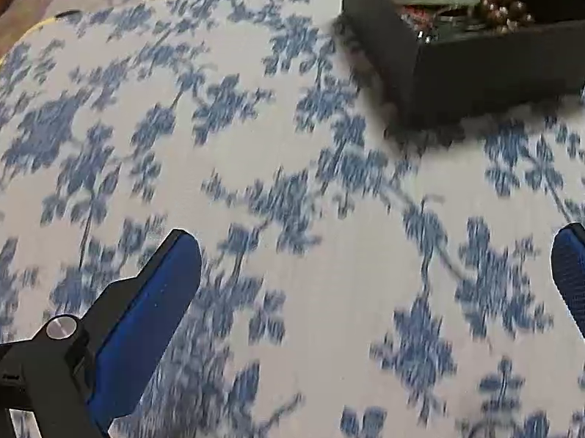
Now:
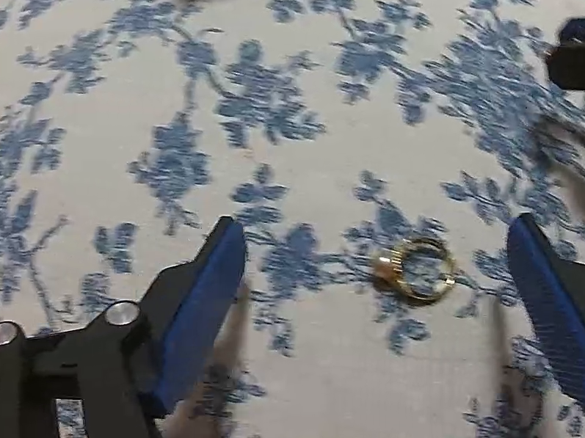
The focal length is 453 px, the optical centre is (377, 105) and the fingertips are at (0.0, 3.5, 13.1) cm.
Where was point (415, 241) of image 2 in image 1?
out of view
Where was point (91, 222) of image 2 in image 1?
[335, 403]
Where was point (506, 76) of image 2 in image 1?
out of view
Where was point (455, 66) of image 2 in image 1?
out of view
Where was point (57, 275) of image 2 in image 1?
out of view
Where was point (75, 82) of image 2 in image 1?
[287, 238]
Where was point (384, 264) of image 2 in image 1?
out of view
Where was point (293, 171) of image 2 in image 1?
[529, 364]
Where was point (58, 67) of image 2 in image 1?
[260, 212]
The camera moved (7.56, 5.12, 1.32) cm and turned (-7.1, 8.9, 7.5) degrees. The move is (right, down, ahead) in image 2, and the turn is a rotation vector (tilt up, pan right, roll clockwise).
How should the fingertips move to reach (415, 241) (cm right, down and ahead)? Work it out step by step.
Same point in image 1: out of view, so can't triangulate
Estimated depth ~ 14.0 cm
Right of the camera ~ 1.2 cm
Down from the camera ~ 4.4 cm
Offset = (right, down, depth) - fingertips = (1.2, 4.4, 14.0) - (0.0, 3.5, 13.1) = (1.2, 0.9, 0.9) cm
Between the fingers? maybe
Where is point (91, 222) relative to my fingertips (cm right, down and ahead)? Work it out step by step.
Same point in image 1: (335, 403)
Lens distortion: too large to triangulate
Estimated depth ~ 13.1 cm
Right of the camera ~ -10.0 cm
Down from the camera ~ 4.1 cm
Offset = (right, down, depth) - fingertips = (-10.0, 4.1, 13.1) - (0.0, 3.5, 13.1) = (-10.0, 0.6, 0.0) cm
Between the fingers? no
